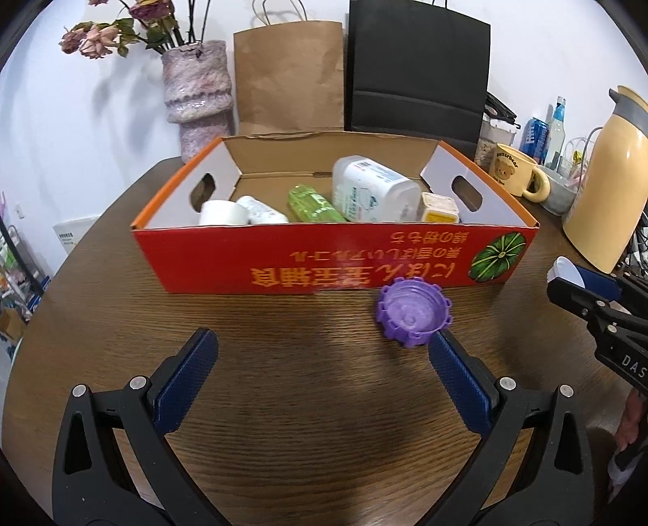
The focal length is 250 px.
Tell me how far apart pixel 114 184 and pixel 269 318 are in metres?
0.715

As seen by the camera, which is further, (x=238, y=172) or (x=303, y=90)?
(x=303, y=90)

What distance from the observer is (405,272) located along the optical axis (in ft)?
0.584

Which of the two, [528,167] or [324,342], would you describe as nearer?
[324,342]

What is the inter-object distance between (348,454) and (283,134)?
352 millimetres

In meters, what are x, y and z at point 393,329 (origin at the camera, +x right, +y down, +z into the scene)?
(0.044, 0.046, 0.148)

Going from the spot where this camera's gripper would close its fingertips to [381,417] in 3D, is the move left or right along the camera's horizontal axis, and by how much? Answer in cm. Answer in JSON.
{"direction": "right", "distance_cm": 3.5}

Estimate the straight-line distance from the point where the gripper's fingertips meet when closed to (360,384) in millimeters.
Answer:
51

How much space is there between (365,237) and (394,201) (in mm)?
68

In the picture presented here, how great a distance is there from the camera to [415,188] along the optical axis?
198 millimetres

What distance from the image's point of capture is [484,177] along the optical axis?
22.9 cm

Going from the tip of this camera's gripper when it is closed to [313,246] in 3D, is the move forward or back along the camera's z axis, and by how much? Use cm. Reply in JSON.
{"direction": "forward", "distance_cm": 2.3}

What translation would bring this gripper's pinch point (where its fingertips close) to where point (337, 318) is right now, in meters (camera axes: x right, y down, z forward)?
(0.011, 0.010, 0.047)

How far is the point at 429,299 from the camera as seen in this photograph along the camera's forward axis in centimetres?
17.1

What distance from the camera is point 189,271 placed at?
0.167m

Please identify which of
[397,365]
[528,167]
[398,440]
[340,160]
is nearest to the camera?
[398,440]

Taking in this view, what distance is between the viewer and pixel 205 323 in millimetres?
169

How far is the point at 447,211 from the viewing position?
22.3 cm

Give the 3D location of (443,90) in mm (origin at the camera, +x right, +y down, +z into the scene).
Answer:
(209, -287, 322)

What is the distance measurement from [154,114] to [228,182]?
1.234ft

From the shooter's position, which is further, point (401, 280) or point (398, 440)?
point (401, 280)

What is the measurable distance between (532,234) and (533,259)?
0.114 meters

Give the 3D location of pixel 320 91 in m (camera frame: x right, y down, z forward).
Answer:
(-0.003, -0.289, 0.368)

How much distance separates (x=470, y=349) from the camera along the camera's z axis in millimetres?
152

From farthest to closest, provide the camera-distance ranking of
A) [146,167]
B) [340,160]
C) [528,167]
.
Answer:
[146,167] > [528,167] > [340,160]

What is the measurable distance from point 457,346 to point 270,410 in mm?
109

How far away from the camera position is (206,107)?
0.335 meters
